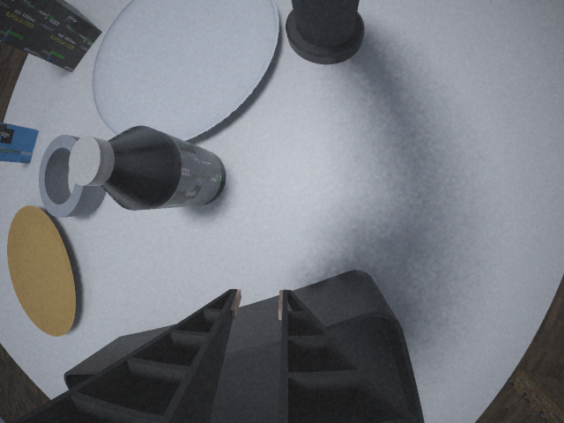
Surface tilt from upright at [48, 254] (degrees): 90
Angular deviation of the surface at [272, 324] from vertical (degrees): 0
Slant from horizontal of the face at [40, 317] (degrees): 26
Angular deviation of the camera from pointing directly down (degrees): 8
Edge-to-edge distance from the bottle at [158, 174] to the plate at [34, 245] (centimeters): 21
